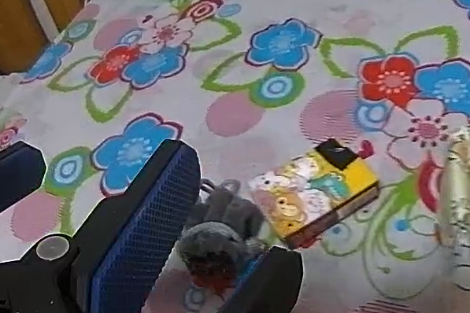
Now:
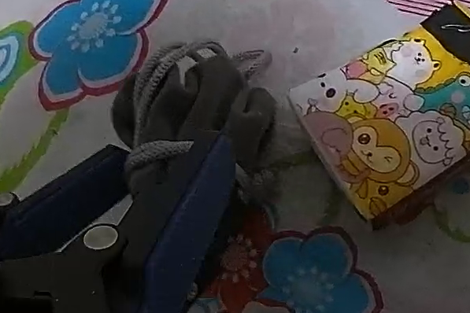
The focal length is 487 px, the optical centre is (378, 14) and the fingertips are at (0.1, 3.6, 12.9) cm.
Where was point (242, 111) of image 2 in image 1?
[233, 207]
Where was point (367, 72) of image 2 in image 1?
[285, 172]
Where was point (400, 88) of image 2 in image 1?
[301, 179]
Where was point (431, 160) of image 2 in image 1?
[313, 211]
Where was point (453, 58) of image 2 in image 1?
[328, 164]
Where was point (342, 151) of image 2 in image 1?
[271, 207]
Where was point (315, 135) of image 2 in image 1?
[258, 200]
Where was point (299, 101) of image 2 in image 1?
[252, 185]
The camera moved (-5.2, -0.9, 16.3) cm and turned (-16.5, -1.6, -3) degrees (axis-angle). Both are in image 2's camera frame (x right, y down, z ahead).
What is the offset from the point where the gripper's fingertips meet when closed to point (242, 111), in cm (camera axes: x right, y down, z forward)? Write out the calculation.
Same point in image 1: (233, 207)
Lens distortion: too large to triangulate
Depth by eye ≈ 15.7 cm
Right of the camera ≈ -4.6 cm
Down from the camera ≈ 3.3 cm
Offset = (right, down, depth) − fingertips = (-4.6, 3.3, 15.7) − (0.1, 3.6, 12.9) = (-4.7, -0.3, 2.8) cm
Between the fingers? no
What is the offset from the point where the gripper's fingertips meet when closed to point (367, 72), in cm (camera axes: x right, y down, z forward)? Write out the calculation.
Same point in image 1: (285, 172)
Lens distortion: too large to triangulate
Depth by eye ≈ 16.1 cm
Right of the camera = (x − centre x) × depth ÷ focal length = (367 − 378) × 16.1 ÷ 487 = -0.4 cm
Down from the camera = (y − centre y) × depth ÷ focal length = (72 − 14) × 16.1 ÷ 487 = 1.9 cm
Offset = (right, down, depth) − fingertips = (-0.4, 1.9, 16.1) − (0.1, 3.6, 12.9) = (-0.5, -1.7, 3.2) cm
Between the fingers? no
